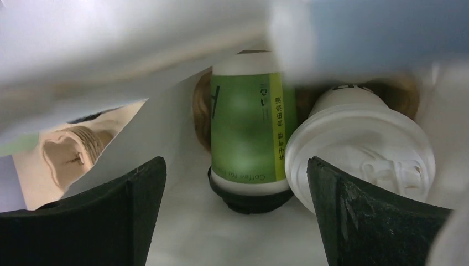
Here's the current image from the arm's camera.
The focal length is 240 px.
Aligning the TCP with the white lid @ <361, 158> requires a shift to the right.
